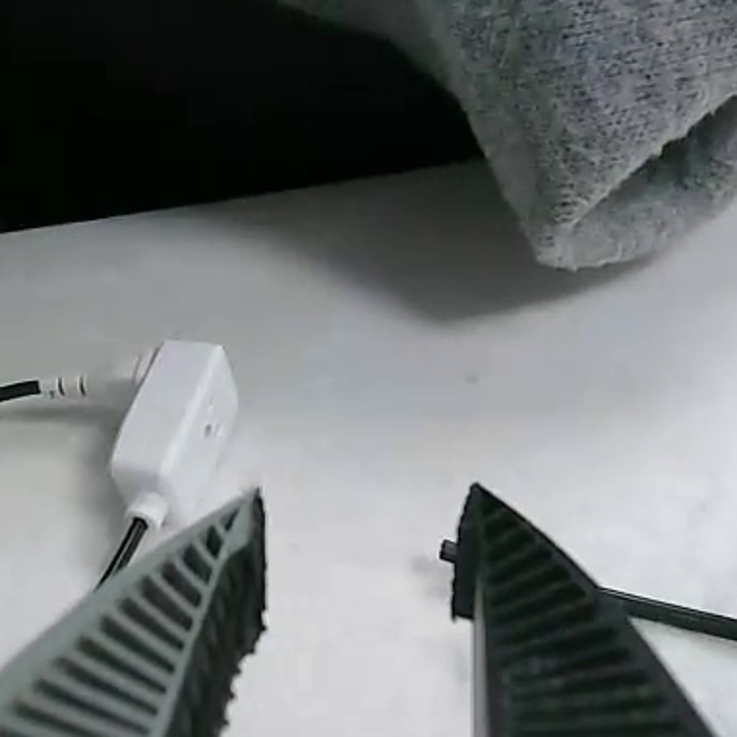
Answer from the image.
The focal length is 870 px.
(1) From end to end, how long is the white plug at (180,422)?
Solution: 5.2 centimeters
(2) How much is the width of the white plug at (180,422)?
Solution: 2.7 centimeters
